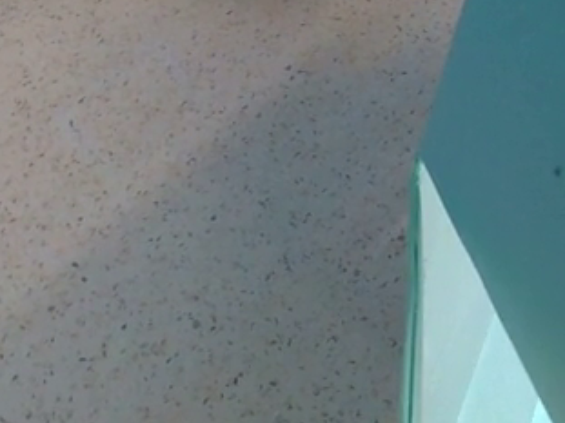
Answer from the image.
Query: What's the camera's distance to the point at (353, 244)?
(a) 369 millimetres
(b) 183 millimetres
(c) 260 millimetres
Result: a
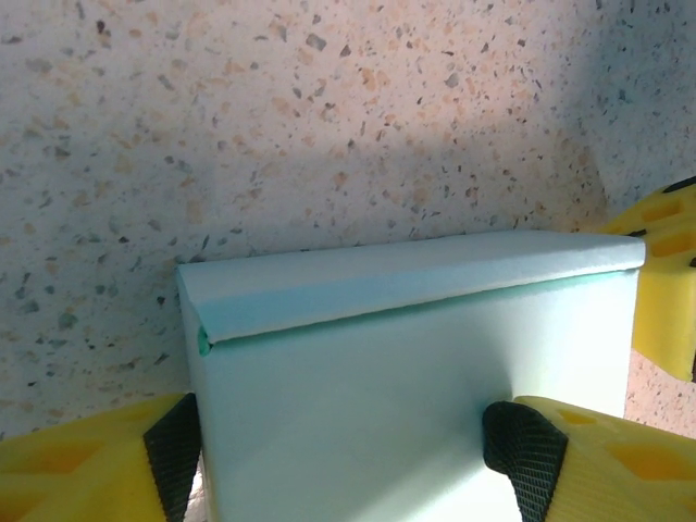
Query: What's the camera's distance to the point at (107, 348)?
(a) 93 millimetres
(b) 44 millimetres
Result: a
